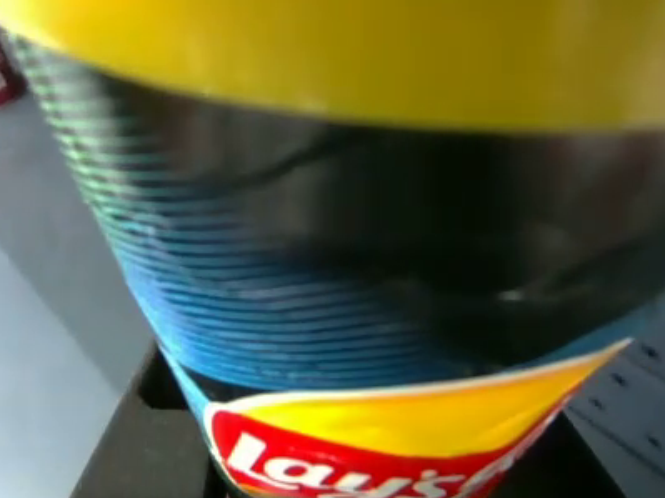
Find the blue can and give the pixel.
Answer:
(375, 300)

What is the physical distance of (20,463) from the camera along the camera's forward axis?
0.236 meters

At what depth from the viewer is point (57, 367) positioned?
27.1cm

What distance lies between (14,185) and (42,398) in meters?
0.177

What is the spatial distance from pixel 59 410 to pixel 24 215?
0.500ft

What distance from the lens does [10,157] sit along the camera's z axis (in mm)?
383

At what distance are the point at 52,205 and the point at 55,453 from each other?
6.97 inches

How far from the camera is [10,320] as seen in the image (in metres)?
0.289

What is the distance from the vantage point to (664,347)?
222 millimetres

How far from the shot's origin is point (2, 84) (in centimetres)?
40.9

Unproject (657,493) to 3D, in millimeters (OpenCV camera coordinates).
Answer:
(139, 106, 248)

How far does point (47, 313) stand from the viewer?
293 millimetres

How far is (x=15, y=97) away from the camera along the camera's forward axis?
1.385 feet

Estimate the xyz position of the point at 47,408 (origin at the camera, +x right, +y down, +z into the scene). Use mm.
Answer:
(-142, 80, 255)

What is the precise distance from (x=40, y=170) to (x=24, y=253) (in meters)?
0.082
